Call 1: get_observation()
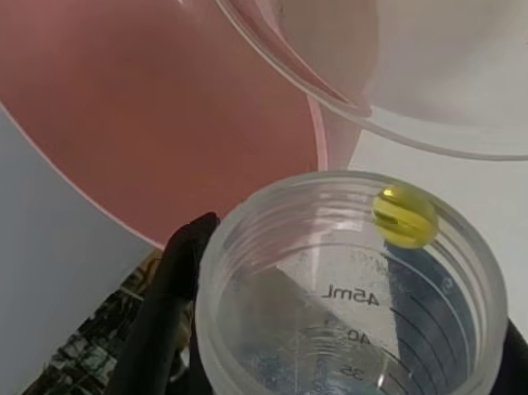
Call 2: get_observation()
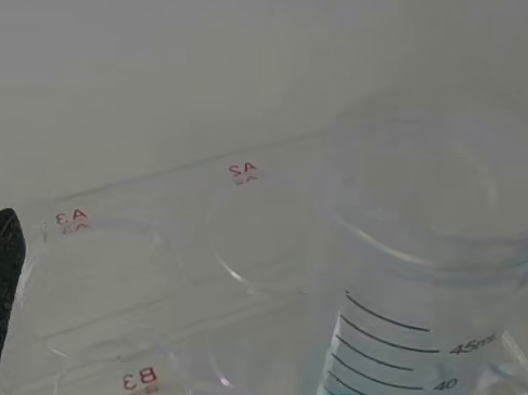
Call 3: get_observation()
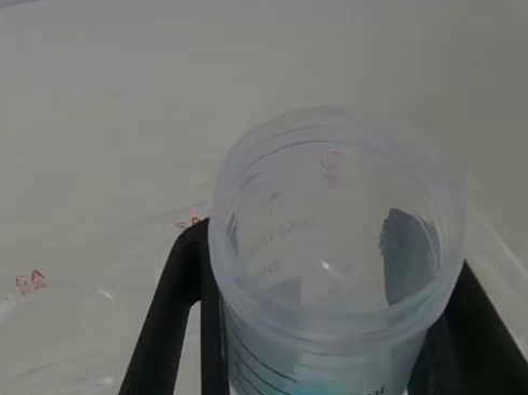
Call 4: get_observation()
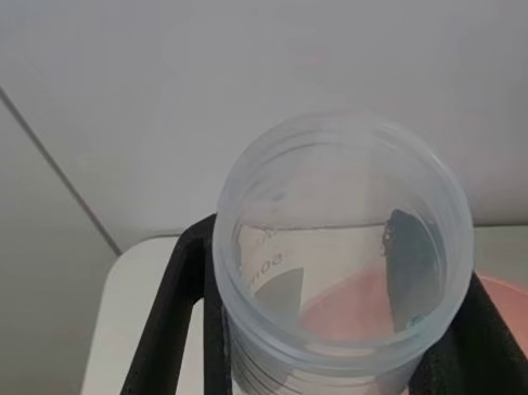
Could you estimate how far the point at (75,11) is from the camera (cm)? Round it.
26 cm
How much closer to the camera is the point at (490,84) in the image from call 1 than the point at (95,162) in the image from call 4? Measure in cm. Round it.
12 cm
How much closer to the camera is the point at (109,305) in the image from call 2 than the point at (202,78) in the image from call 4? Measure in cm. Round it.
8 cm
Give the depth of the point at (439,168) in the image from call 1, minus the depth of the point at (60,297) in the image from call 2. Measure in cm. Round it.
5 cm
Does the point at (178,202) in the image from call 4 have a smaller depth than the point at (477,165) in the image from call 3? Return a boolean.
False
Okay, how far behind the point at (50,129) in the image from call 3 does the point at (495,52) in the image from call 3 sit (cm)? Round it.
6 cm
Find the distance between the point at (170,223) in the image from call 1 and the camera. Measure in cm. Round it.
25 cm
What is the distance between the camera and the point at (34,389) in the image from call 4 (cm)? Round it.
67 cm
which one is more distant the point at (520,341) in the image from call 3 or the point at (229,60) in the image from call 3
The point at (229,60) in the image from call 3
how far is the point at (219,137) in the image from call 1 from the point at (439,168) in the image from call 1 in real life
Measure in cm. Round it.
8 cm
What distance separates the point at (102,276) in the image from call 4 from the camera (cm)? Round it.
44 cm
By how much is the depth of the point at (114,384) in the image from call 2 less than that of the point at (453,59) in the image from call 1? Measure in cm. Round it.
3 cm
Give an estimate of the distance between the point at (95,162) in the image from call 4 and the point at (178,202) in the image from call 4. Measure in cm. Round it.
5 cm
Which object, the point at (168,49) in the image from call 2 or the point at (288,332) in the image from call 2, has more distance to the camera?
The point at (168,49) in the image from call 2
